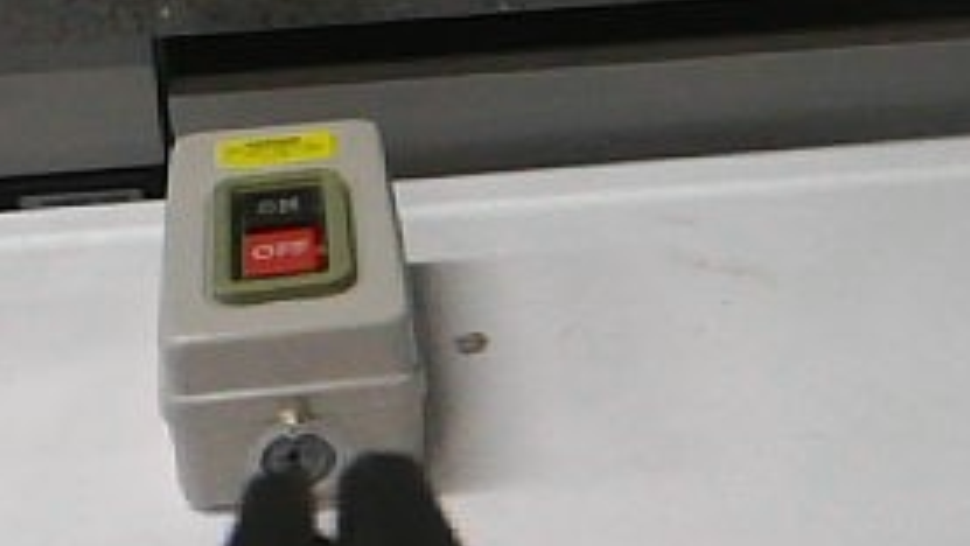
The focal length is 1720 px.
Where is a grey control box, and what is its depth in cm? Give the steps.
Location: (285, 302)
Edges: (160, 328), (406, 290)
Size in the image = √((406 − 160)² + (328 − 290)²) = 249 px
Physical size ≈ 5.5 cm
Distance from the camera = focal length × physical size ÷ size in the image = 1720 × 5.5 ÷ 249 = 38.0 cm
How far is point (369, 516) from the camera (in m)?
0.102
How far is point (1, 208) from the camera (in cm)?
54.3
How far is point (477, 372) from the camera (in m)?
0.439
